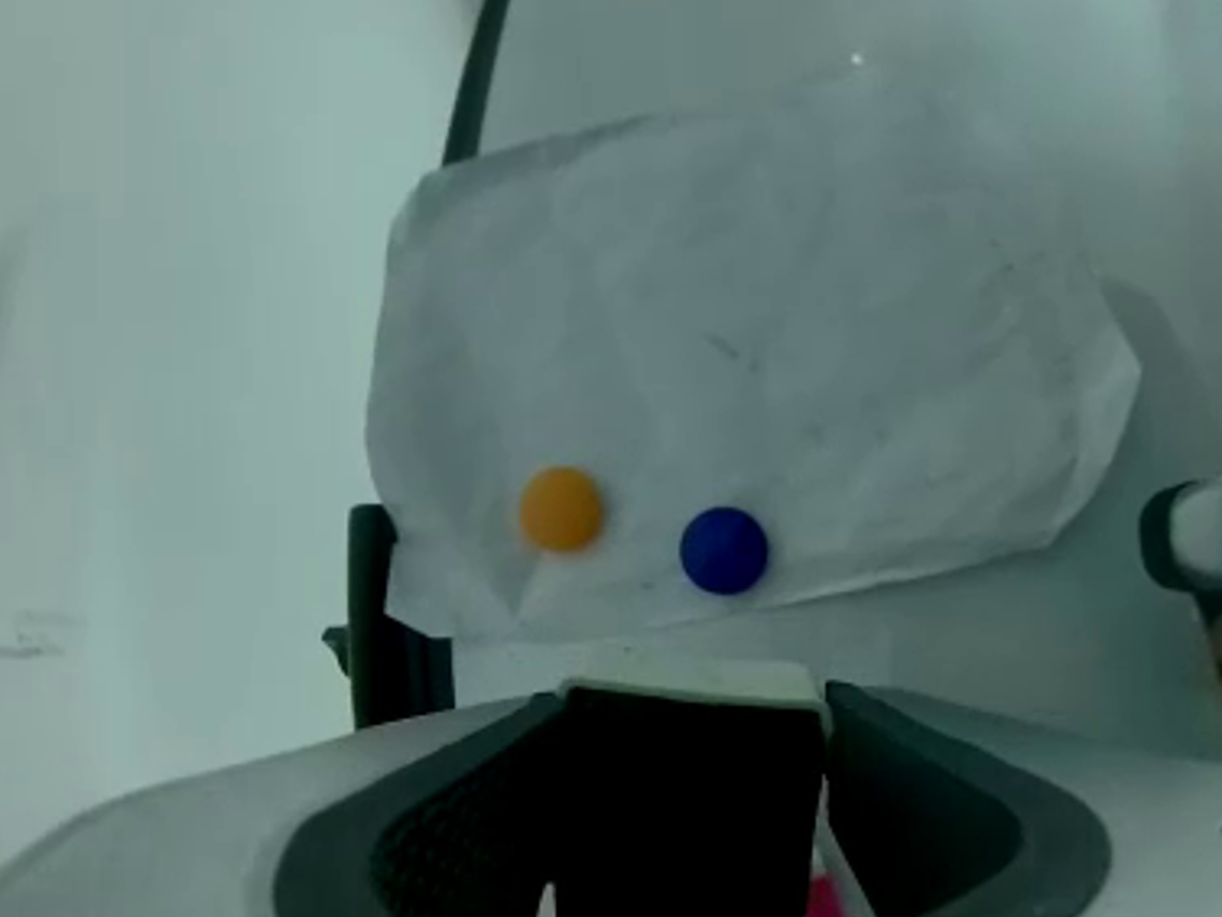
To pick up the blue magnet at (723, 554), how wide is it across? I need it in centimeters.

about 2.8 cm

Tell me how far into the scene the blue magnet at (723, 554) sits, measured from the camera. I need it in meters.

about 0.159 m

